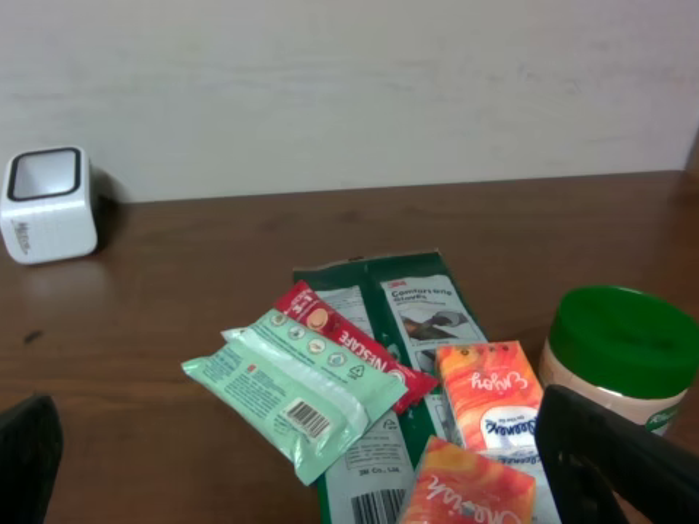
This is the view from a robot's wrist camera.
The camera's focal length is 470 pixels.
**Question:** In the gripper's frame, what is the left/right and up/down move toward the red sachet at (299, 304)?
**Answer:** 1 centimeter to the right, 12 centimeters down.

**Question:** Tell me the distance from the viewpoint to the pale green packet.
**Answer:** 29 centimeters.

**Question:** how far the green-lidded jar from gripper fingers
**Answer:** 23 centimeters.

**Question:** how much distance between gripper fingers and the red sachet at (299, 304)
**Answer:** 29 centimeters.

